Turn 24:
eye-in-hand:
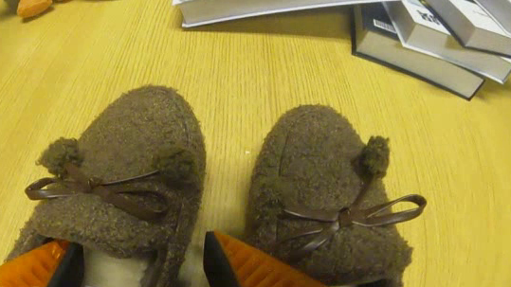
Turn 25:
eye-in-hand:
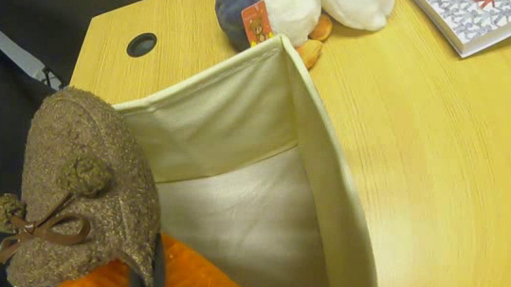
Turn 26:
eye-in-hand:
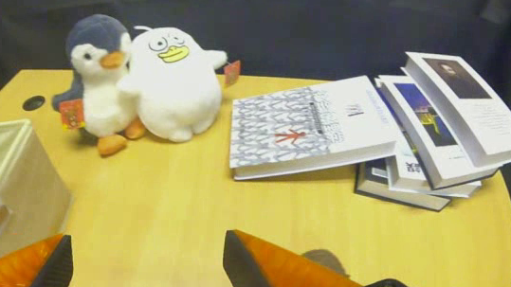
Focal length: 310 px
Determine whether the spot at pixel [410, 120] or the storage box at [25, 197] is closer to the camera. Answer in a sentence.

Of the two, the spot at pixel [410, 120] and the storage box at [25, 197], the one nearest the camera is the storage box at [25, 197].

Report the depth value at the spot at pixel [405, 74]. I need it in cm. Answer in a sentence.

Measured from the camera, the spot at pixel [405, 74] is 54.2 cm away.

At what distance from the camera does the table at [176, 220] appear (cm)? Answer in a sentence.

The scene depth at the table at [176, 220] is 39.2 cm.

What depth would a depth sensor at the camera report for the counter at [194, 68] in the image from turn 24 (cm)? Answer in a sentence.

The distance from the camera to the counter at [194, 68] in the image from turn 24 is 27.5 cm.

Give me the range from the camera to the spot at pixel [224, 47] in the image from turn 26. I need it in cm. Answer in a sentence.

The spot at pixel [224, 47] in the image from turn 26 has a depth from the camera of 73.9 cm.

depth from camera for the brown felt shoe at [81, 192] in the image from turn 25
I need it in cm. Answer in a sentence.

The brown felt shoe at [81, 192] in the image from turn 25 is at a depth of 11.1 cm.

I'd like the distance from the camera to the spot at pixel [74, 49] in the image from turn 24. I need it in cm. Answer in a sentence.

Relative to the camera, the spot at pixel [74, 49] in the image from turn 24 sits at a depth of 27.3 cm.

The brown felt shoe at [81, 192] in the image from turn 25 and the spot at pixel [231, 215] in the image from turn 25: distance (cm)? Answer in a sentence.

Measured in 3D, the distance from the brown felt shoe at [81, 192] in the image from turn 25 to the spot at pixel [231, 215] in the image from turn 25 is 20.4 cm.

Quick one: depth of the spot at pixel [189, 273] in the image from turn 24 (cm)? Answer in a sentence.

The spot at pixel [189, 273] in the image from turn 24 lies at roughly 17.5 cm from the camera.

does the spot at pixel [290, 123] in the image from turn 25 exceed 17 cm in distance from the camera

yes

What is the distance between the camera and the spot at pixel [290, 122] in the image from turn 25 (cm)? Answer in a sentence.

Measured from the camera, the spot at pixel [290, 122] in the image from turn 25 is 26.4 cm away.

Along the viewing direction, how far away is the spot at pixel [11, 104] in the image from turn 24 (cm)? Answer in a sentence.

From the lens, the spot at pixel [11, 104] in the image from turn 24 is about 22.3 cm away.

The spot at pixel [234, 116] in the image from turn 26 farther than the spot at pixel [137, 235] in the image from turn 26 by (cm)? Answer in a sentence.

Depth-wise, the spot at pixel [234, 116] in the image from turn 26 exceeds the spot at pixel [137, 235] in the image from turn 26 by 14.4 cm.

